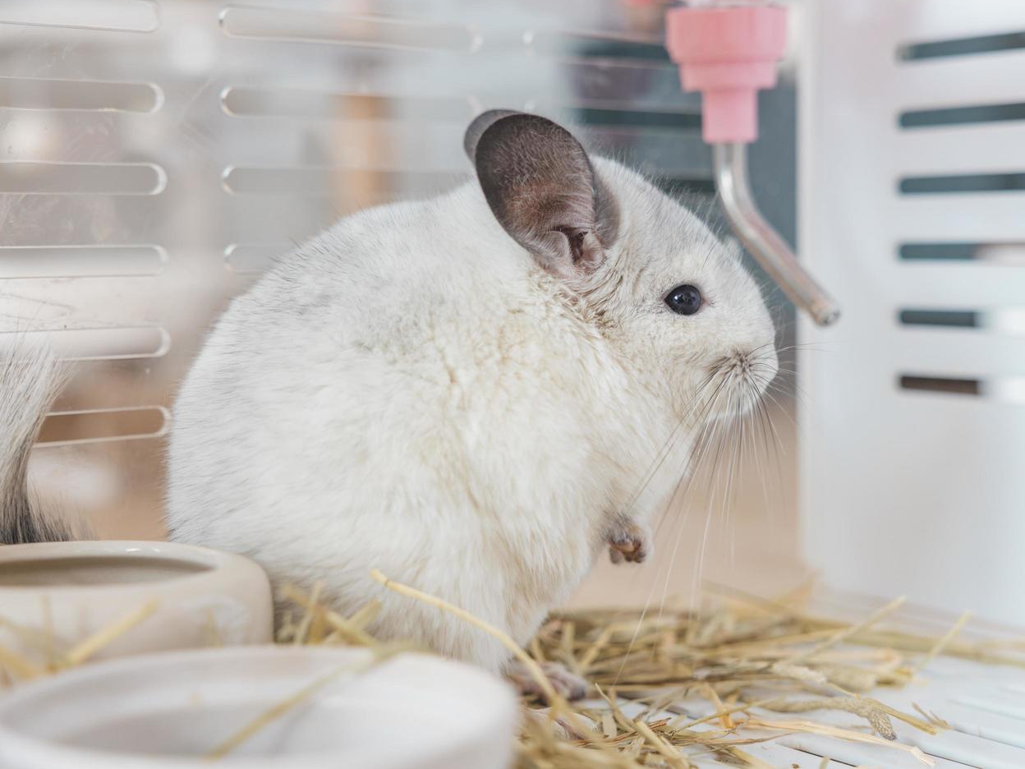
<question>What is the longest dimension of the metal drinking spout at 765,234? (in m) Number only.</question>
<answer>0.070</answer>
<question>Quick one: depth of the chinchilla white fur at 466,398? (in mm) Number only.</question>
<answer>484</answer>
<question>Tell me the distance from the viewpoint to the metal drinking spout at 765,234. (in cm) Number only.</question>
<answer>61.9</answer>
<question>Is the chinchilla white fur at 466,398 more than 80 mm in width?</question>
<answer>yes</answer>
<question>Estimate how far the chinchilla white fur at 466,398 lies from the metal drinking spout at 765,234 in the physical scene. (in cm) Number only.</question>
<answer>17.0</answer>
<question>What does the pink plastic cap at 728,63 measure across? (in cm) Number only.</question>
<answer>3.4</answer>
